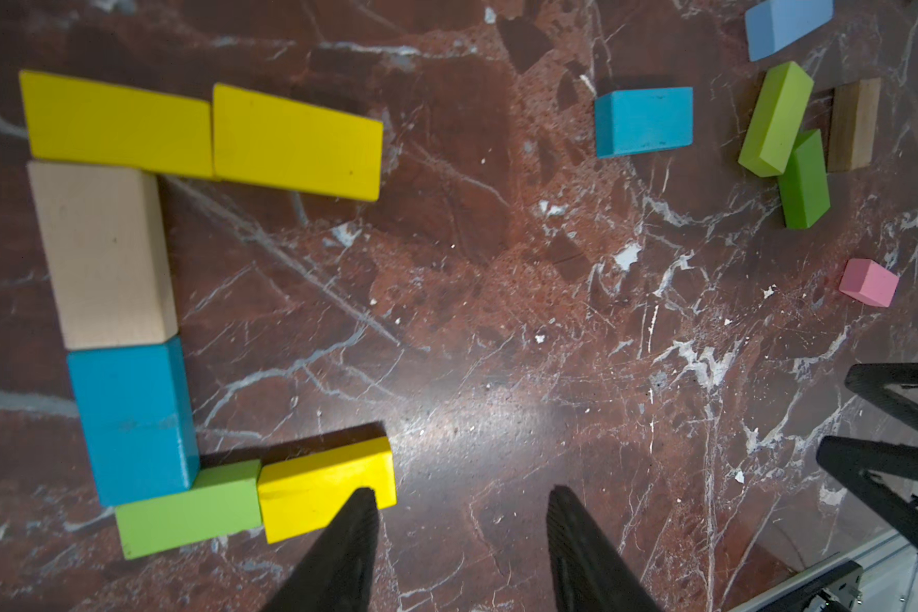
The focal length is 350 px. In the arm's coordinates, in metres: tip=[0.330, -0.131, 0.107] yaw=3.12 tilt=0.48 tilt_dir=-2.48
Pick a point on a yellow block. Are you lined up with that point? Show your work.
Yellow block: at (319, 484)
Where the gripper would land: (395, 379)
Gap right in the image ≈ -0.039 m
Gap up in the image ≈ -0.038 m
Image right, in the arm's axes = (cos(yaw), sin(yaw)) = (cos(3.12), sin(3.12)) = (-1.000, 0.022)
Image up, in the arm's axes = (-sin(yaw), cos(yaw)) = (-0.022, -1.000)
Move = gap right × image right + gap up × image up = -0.039 × (-1.000, 0.022) + (-0.038) × (-0.022, -1.000) = (0.040, 0.037) m
New position = tip + move = (0.330, -0.131) + (0.040, 0.037) = (0.370, -0.094) m
Distance to move = √(0.040² + 0.037²) = 0.054 m
Lined up (within 0.02 m)? 0.054 ≥ 0.02, so no
